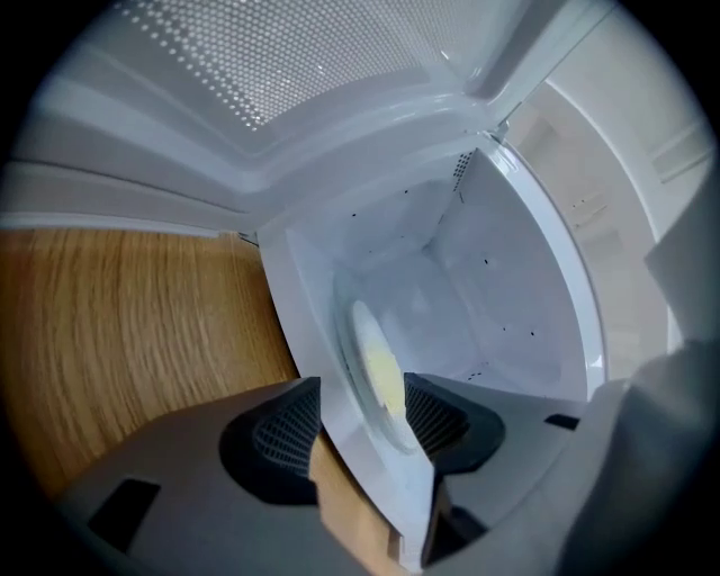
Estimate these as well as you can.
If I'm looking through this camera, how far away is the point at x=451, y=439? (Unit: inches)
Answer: 2.0 in
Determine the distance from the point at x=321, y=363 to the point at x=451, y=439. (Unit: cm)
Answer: 8.5 cm
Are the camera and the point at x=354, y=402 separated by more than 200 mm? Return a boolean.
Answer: false
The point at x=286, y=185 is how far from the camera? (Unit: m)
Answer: 0.083 m
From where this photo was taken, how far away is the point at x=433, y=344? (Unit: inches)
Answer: 12.7 in
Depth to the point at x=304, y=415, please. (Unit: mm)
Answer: 72 mm
